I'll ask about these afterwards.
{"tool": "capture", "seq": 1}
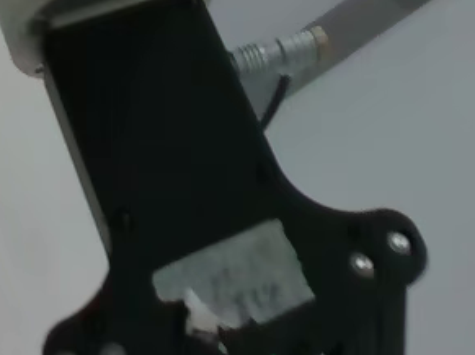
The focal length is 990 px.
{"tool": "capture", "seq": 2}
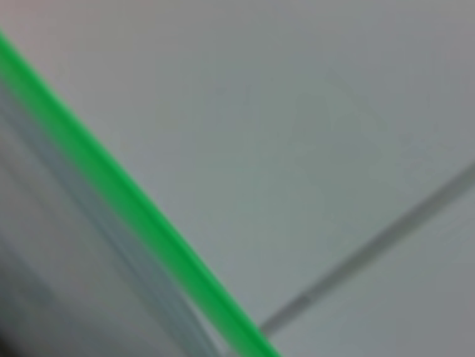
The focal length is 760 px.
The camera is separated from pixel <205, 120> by forty centimetres.
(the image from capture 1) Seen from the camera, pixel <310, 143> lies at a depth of ninety centimetres.
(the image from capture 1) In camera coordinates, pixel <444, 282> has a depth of eighty-two centimetres.
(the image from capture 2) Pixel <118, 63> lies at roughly forty centimetres from the camera.
